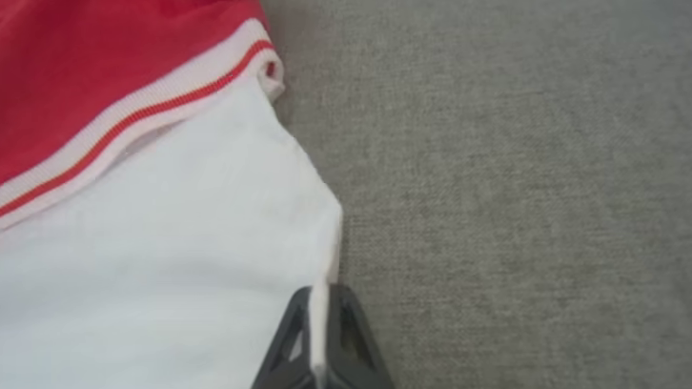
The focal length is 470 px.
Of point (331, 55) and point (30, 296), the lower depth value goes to point (30, 296).
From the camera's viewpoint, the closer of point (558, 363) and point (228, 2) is point (558, 363).
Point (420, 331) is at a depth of 9.2 centimetres.
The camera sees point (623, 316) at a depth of 8.7 centimetres.
